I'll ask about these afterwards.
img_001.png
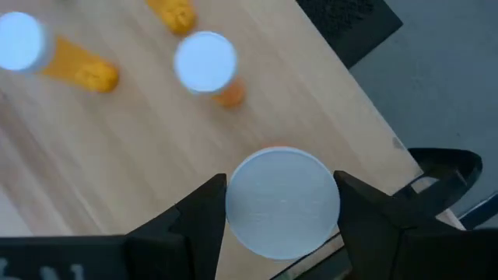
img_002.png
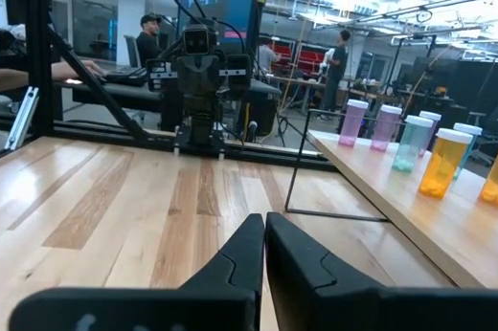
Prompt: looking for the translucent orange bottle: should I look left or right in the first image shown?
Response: left

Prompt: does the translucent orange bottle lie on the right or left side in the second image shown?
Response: right

